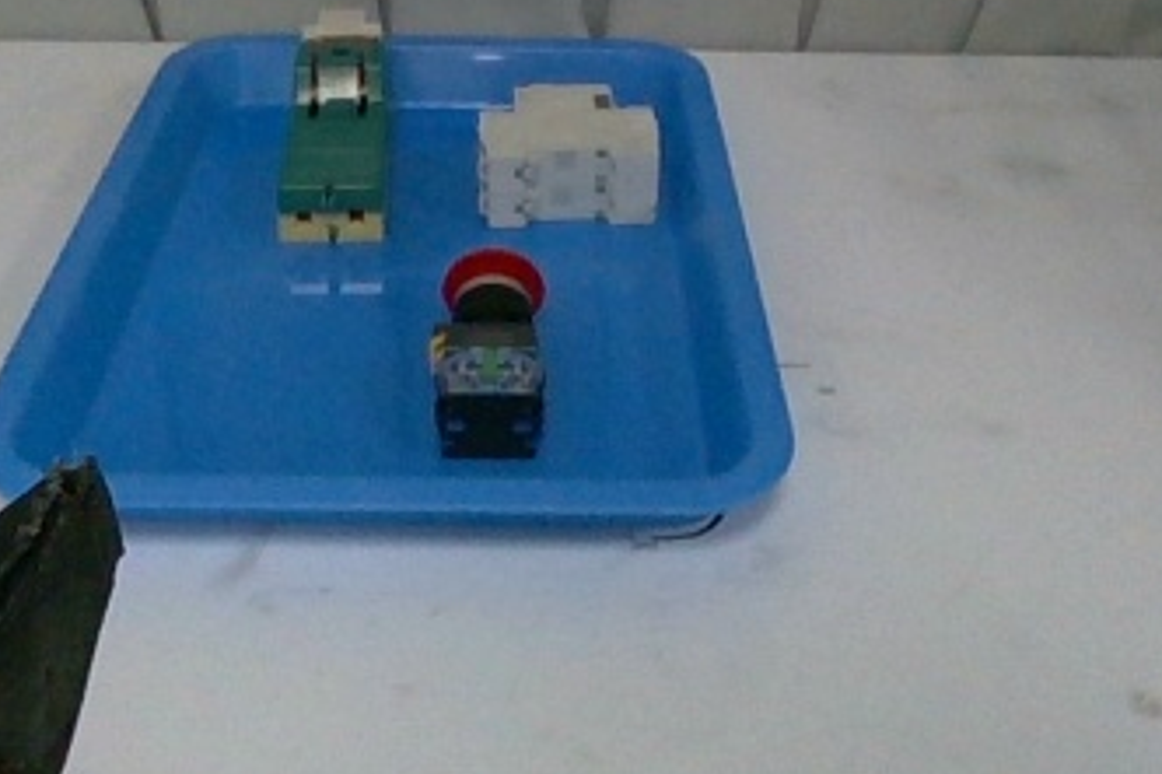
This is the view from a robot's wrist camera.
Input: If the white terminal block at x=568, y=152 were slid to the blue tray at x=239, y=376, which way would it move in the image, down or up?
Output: down
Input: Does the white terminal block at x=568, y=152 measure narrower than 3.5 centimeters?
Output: no
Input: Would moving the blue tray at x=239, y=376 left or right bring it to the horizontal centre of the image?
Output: right
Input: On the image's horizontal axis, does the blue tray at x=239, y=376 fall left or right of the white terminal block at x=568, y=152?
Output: left
